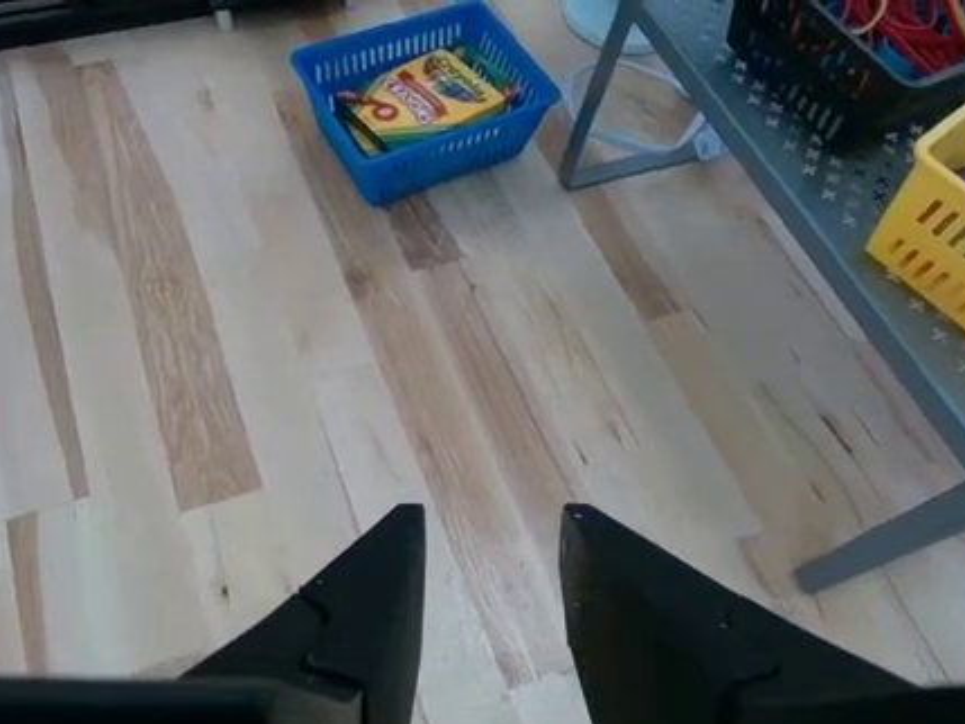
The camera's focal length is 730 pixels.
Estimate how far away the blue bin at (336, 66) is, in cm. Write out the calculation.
Actual size ≈ 15.6 cm
Opposite edges: (325, 132), (530, 57)
Size in the image = √((530 − 325)² + (132 − 57)²) = 218 px
Distance = focal length × actual size ÷ size in the image = 730 × 15.6 ÷ 218 = 52.2 cm
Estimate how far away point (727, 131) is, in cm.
35.6
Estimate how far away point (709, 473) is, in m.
0.436
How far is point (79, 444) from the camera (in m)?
0.412
